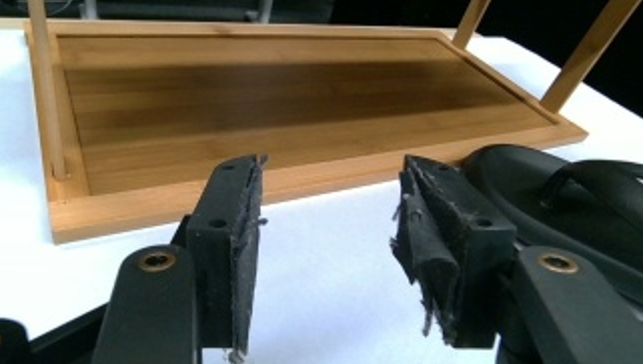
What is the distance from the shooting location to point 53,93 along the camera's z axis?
187 millimetres

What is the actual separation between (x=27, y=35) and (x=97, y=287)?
0.243m

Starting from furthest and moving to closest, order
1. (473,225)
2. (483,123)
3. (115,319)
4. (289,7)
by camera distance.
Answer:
(289,7)
(483,123)
(473,225)
(115,319)

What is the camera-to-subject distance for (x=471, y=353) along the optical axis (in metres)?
0.222

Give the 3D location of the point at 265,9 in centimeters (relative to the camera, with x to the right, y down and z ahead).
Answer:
(-25.6, -78.6, 193.4)

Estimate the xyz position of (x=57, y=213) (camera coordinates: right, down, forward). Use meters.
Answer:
(-0.129, 0.015, 0.203)

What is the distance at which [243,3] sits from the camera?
2188mm

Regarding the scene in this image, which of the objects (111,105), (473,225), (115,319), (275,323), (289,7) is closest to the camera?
(115,319)

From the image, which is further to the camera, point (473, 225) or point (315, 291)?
point (315, 291)

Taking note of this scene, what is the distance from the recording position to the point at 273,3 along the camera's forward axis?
2304mm

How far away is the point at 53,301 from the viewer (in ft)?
0.593

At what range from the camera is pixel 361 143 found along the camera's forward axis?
0.327 meters

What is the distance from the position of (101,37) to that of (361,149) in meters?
0.231

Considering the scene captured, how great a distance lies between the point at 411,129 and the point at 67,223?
0.262 m

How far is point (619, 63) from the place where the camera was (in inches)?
40.99

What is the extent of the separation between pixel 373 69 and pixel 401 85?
0.033 m

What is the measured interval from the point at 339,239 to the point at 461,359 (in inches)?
3.42

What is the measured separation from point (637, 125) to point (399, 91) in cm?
31.0

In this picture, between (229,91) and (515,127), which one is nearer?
(229,91)

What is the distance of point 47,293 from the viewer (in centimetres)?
18.2

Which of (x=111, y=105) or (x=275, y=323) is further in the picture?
(x=111, y=105)

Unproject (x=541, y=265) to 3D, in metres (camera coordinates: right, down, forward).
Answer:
(0.035, 0.013, 0.073)

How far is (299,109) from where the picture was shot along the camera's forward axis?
1.119ft
